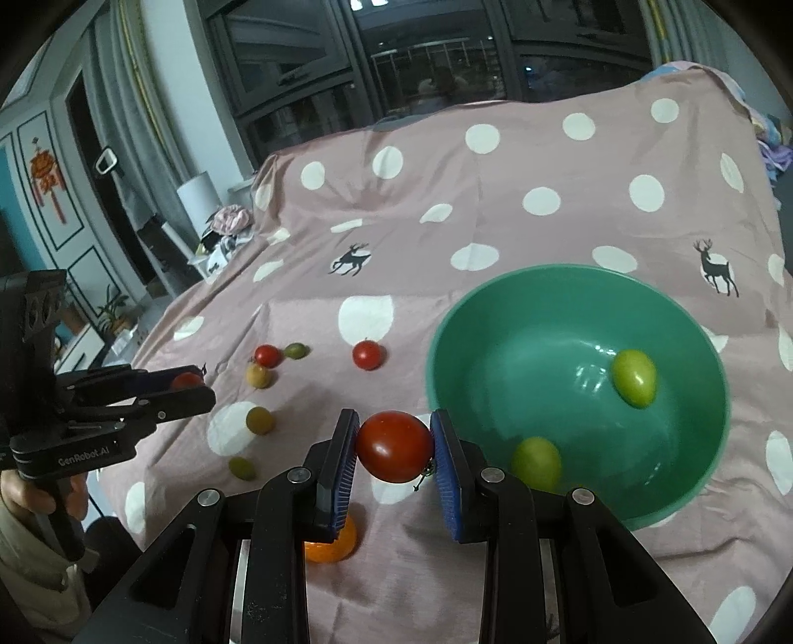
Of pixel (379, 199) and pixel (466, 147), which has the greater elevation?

pixel (466, 147)

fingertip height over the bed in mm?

104

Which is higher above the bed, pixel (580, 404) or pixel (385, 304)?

pixel (385, 304)

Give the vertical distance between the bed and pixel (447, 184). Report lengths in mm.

43

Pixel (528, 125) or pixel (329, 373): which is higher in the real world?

pixel (528, 125)

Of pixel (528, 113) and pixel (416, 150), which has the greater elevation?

pixel (528, 113)

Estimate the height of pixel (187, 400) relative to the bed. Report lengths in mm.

120

